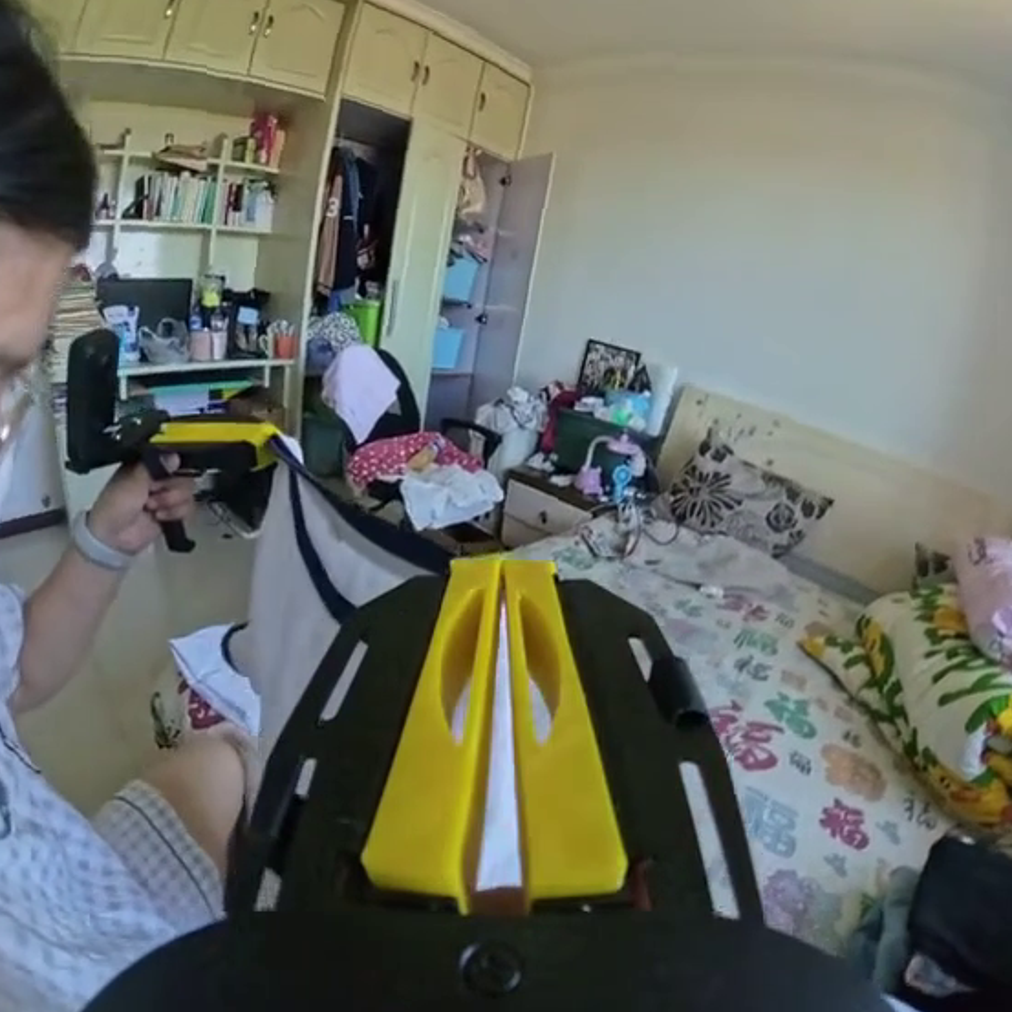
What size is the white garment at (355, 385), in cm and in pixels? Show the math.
Physical size ≈ 27.8 cm
Opposite edges: (334, 360), (380, 416)
Size in the image = √((380 - 334)² + (416 - 360)²) = 72 px
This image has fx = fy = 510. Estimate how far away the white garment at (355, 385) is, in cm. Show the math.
Depth = focal length · physical size / size in the image = 510 · 27.8 / 72 = 196.9 cm
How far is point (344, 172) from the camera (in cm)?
190.2
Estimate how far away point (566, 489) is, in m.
2.268
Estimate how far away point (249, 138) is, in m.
1.769
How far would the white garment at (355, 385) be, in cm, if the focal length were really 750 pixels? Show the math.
Depth = focal length · physical size / size in the image = 750 · 27.8 / 72 = 289.6 cm
